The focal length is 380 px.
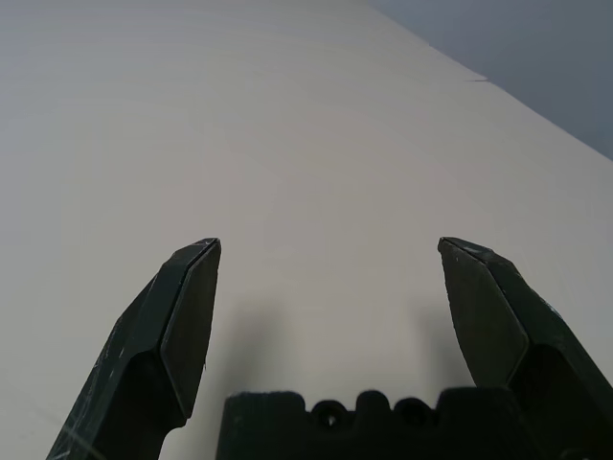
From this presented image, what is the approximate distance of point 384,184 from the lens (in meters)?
0.22

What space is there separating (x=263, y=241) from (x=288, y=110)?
0.15 metres

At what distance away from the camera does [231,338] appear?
0.14 metres

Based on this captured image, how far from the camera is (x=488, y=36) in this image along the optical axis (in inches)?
20.89

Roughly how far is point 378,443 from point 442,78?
38.4 cm

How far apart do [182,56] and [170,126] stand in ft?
0.57

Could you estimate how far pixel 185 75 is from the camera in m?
0.34

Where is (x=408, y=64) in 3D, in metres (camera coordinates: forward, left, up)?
(0.400, -0.114, 0.176)

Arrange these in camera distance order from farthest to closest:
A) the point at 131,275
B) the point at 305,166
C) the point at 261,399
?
the point at 305,166 → the point at 131,275 → the point at 261,399

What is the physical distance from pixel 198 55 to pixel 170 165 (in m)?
0.23

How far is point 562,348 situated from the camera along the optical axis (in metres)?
0.07

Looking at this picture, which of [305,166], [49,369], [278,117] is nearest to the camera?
[49,369]

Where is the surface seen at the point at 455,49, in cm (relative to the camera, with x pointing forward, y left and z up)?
(51.8, -21.3, 24.9)

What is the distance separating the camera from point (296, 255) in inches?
6.69

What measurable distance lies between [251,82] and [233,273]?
23.1 centimetres

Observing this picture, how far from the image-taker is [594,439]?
6.3 cm

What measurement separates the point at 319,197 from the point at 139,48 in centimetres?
33.1

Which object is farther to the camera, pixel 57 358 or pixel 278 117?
pixel 278 117

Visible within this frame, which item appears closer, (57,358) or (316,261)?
(57,358)

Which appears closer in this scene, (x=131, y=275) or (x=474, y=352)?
(x=474, y=352)

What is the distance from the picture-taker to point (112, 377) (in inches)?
2.62

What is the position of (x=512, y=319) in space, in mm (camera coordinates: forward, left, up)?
(79, -45, -19)

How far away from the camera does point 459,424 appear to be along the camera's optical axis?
56 mm
